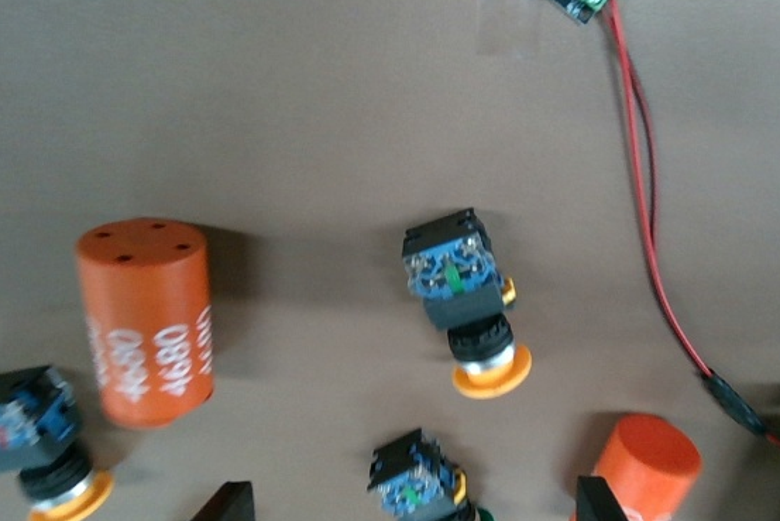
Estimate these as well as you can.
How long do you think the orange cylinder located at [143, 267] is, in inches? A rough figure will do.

approximately 4 inches

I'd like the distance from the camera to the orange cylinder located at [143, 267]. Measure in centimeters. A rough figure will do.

approximately 20 centimeters

